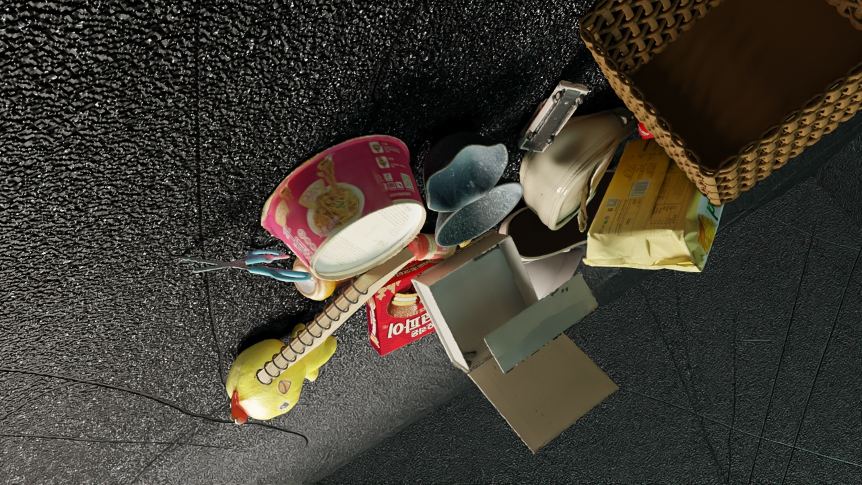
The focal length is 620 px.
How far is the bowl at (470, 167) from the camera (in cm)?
71.5
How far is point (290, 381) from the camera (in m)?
0.904
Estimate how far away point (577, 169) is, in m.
0.871
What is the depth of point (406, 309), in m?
0.992
